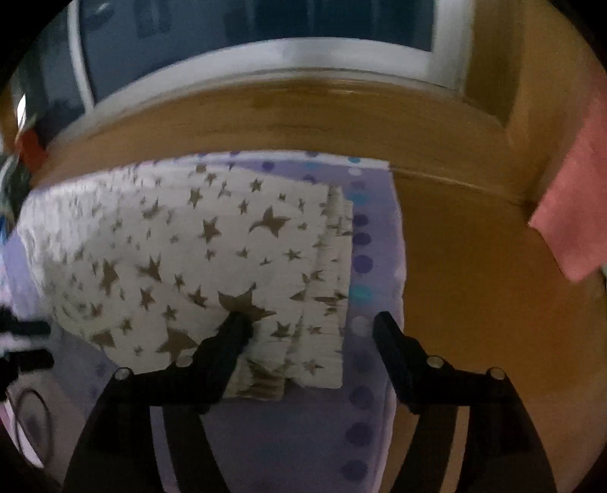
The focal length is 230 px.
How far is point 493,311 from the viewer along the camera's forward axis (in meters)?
0.12

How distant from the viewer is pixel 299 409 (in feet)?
0.31

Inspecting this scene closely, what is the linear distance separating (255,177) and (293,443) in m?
0.18

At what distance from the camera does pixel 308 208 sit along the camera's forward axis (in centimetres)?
15.4

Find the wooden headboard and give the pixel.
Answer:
[266, 114]

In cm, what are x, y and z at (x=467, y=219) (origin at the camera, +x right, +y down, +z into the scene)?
(14.4, -3.2, 16.8)

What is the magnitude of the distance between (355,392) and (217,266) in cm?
10.6

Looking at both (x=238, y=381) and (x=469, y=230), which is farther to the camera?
(x=469, y=230)

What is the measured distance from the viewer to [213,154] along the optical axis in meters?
0.21

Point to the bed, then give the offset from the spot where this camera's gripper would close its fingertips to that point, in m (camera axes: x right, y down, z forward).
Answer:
(304, 436), offset (-0.001, 0.051, -0.042)

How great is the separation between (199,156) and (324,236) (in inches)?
6.43

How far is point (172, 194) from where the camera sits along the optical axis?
0.590ft

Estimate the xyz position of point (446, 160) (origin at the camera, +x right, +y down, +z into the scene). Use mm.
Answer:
(123, -82, 163)

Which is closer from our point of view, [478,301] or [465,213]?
[478,301]

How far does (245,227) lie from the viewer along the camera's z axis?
15.0 cm

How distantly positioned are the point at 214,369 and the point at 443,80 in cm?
33.3

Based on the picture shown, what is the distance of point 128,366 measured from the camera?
0.324ft

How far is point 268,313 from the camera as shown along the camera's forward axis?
119 millimetres
